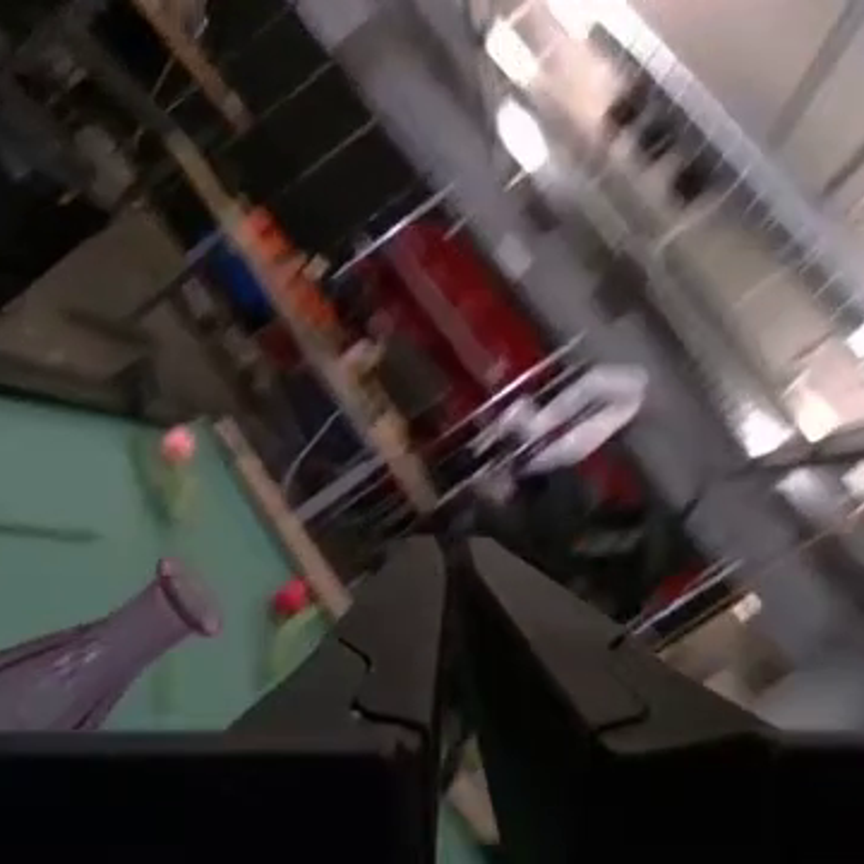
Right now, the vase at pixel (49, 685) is 23.2 centimetres from the gripper tips.
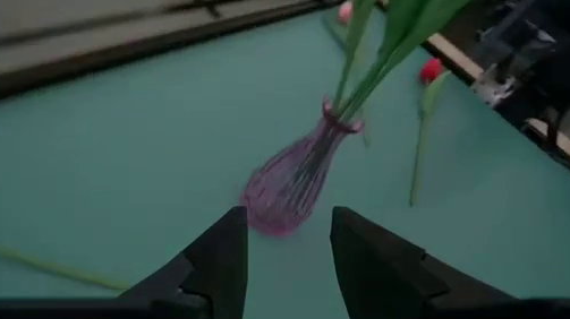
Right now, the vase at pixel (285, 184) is 21.2 centimetres from the gripper tips.
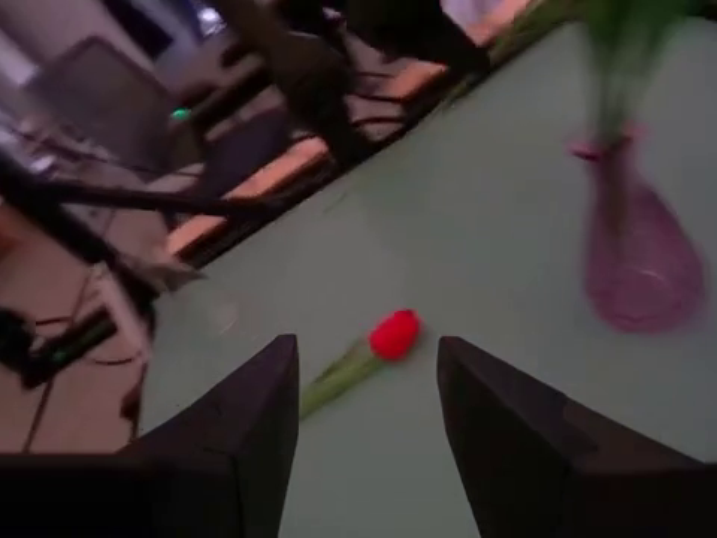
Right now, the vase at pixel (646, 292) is 26.1 centimetres from the gripper tips.
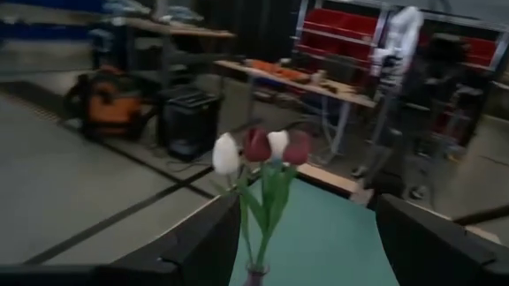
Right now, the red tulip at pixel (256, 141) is 25.8 centimetres from the gripper tips.
